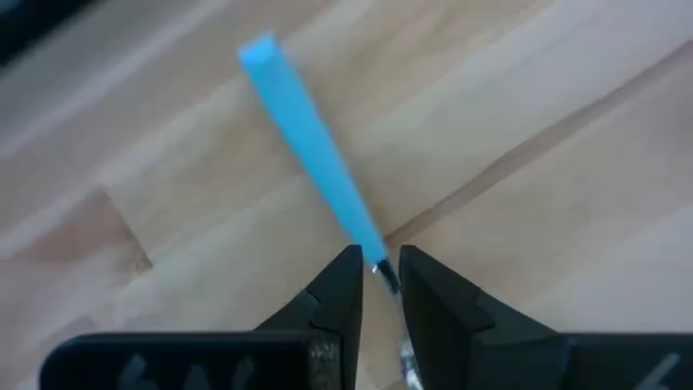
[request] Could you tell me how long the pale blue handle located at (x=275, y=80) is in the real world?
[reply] 96 mm.
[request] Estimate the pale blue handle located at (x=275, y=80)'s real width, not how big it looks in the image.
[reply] 14 mm.
